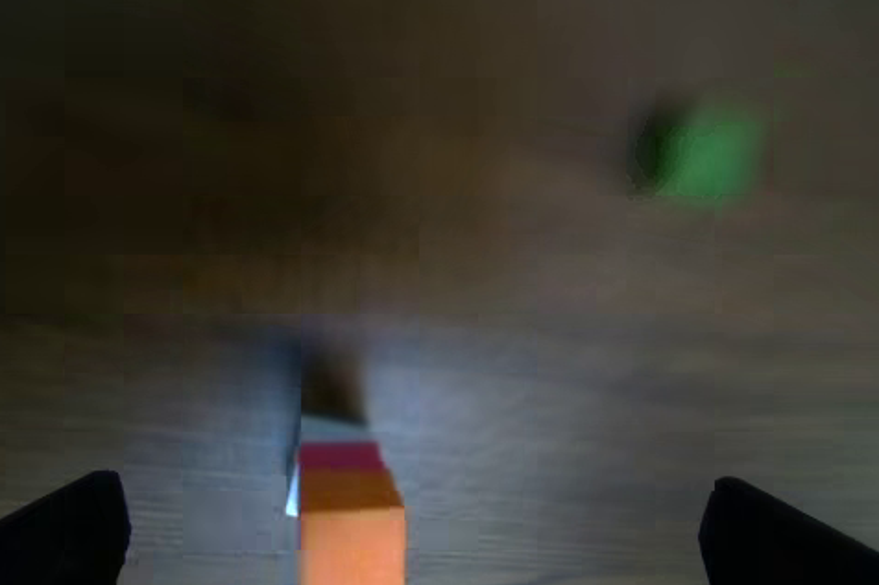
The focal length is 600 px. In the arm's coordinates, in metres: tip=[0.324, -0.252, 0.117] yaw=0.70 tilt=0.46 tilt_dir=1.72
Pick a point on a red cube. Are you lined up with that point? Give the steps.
Red cube: pixel (342, 456)
Going straight down, the gripper lands at: (343, 364)
Offset right in the image ≈ -0.003 m
Offset up in the image ≈ -0.019 m
Image right, in the arm's axes = (cos(yaw), sin(yaw)) = (cos(0.70), sin(0.70)) = (0.765, 0.644)
Image up, in the arm's axes = (-sin(yaw), cos(yaw)) = (-0.644, 0.765)
Move = offset right × image right + offset up × image up = -0.003 × (0.765, 0.644) + (-0.019) × (-0.644, 0.765) = (0.010, -0.016) m
Target = tip + move = (0.324, -0.252) + (0.010, -0.016) = (0.334, -0.268) m
Distance to move = √(0.010² + (-0.016)²) = 0.019 m
Lined up (within 0.02 m)? 0.019 < 0.02, so yes
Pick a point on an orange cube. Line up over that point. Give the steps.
Orange cube: pixel (351, 536)
Going straight down, the gripper lands at: (343, 364)
Offset right in the image ≈ -0.005 m
Offset up in the image ≈ -0.025 m
Image right, in the arm's axes = (cos(yaw), sin(yaw)) = (cos(0.70), sin(0.70)) = (0.765, 0.644)
Image up, in the arm's axes = (-sin(yaw), cos(yaw)) = (-0.644, 0.765)
Move = offset right × image right + offset up × image up = -0.005 × (0.765, 0.644) + (-0.025) × (-0.644, 0.765) = (0.012, -0.022) m
Target = tip + move = (0.324, -0.252) + (0.012, -0.022) = (0.336, -0.274) m
Distance to move = √(0.012² + (-0.022)²) = 0.025 m
Lined up already (within 0.02 m)? 0.025 ≥ 0.02, so no
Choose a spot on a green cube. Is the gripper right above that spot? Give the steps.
Green cube: pixel (704, 154)
Going straight down, the gripper lands at: (343, 364)
Offset right in the image ≈ 0.122 m
Offset up in the image ≈ 0.075 m
Image right, in the arm's axes = (cos(yaw), sin(yaw)) = (cos(0.70), sin(0.70)) = (0.765, 0.644)
Image up, in the arm's axes = (-sin(yaw), cos(yaw)) = (-0.644, 0.765)
Move = offset right × image right + offset up × image up = 0.122 × (0.765, 0.644) + 0.075 × (-0.644, 0.765) = (0.045, 0.136) m
Target = tip + move = (0.324, -0.252) + (0.045, 0.136) = (0.369, -0.116) m
Distance to move = √(0.045² + 0.136²) = 0.143 m
Lined up (within 0.02 m)? 0.143 ≥ 0.02, so no
